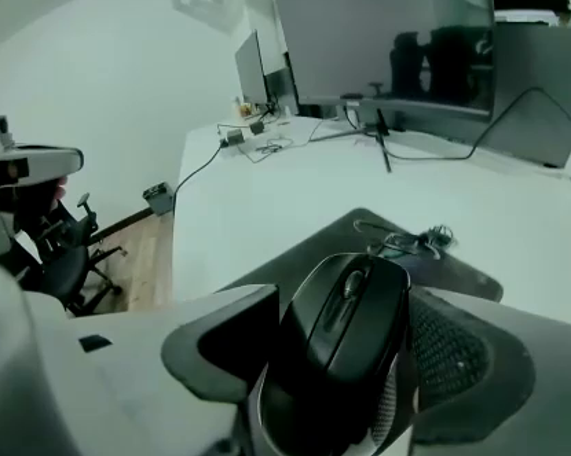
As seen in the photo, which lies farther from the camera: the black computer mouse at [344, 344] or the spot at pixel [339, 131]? spot at pixel [339, 131]
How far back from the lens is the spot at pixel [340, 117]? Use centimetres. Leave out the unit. 67.2
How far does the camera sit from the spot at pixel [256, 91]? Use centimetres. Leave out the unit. 105.6
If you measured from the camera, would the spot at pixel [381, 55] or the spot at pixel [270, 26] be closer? spot at pixel [381, 55]
